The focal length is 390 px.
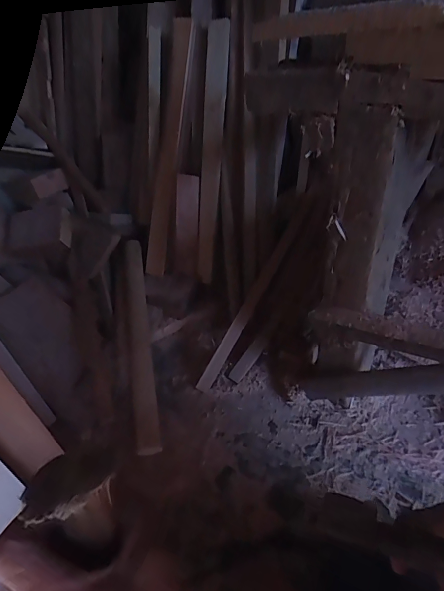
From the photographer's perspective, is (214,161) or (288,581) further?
(214,161)

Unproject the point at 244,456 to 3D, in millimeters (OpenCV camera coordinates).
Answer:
(43, 315, 770)

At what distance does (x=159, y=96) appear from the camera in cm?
100.7

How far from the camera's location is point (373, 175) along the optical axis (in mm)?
535

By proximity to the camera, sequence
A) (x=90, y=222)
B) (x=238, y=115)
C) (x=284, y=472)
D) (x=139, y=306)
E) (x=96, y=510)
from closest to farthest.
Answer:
(x=96, y=510) < (x=284, y=472) < (x=238, y=115) < (x=139, y=306) < (x=90, y=222)

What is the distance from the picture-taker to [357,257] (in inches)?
23.72

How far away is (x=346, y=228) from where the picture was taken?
0.59 metres

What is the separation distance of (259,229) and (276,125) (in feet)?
0.90

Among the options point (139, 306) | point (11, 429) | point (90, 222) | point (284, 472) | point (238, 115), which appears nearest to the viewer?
point (11, 429)

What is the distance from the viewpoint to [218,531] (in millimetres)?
676

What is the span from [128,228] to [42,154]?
14.78 inches

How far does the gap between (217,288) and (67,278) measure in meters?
0.39

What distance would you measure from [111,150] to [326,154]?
84.2 centimetres

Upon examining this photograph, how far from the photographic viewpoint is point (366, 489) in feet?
2.31

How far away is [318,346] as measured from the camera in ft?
2.53

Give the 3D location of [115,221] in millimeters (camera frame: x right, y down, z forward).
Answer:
(-311, -215, 1152)

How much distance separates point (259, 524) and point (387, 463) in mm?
261

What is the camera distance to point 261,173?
0.95m

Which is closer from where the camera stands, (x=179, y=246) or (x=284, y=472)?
(x=284, y=472)

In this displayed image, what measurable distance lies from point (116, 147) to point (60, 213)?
0.27 m

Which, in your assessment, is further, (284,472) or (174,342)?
(174,342)

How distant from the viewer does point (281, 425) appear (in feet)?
2.68

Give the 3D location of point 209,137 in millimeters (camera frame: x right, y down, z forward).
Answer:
(-31, -399, 995)
